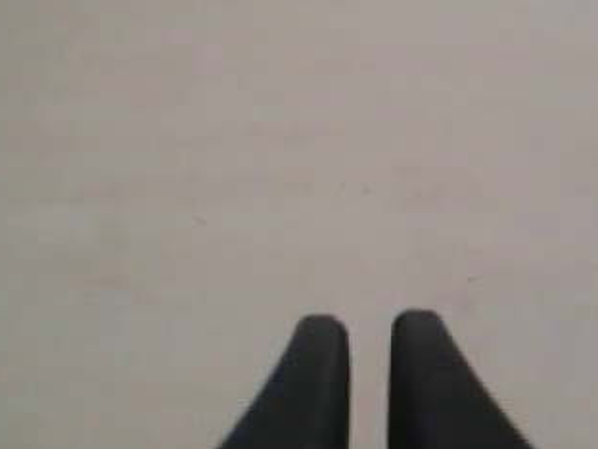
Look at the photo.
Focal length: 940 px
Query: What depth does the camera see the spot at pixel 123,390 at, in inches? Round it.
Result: around 13 in
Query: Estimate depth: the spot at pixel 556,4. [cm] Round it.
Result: around 49 cm
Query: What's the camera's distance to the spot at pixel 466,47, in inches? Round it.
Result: around 19 in
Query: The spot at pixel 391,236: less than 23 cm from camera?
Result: no
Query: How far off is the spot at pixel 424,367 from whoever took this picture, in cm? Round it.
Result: around 10 cm
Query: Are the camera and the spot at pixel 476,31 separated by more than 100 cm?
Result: no
